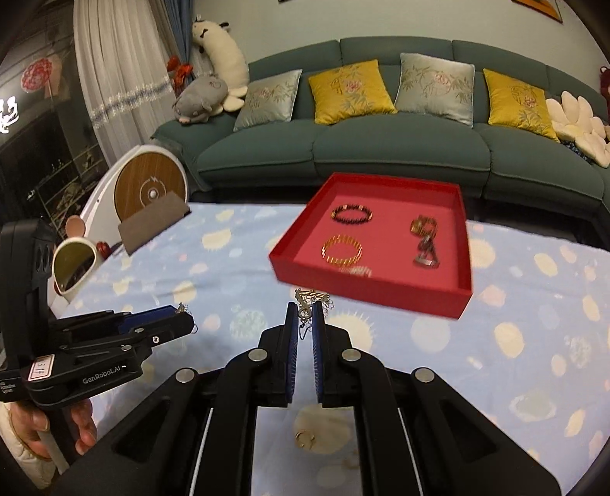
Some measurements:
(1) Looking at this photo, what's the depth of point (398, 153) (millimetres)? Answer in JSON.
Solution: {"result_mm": 759}
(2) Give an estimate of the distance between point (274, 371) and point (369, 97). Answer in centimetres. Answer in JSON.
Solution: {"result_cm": 125.5}
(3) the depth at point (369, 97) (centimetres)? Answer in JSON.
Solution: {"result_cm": 98.6}
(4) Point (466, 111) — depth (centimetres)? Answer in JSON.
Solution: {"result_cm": 80.5}
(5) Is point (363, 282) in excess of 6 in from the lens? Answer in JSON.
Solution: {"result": true}
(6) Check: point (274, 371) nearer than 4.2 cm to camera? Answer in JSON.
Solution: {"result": false}
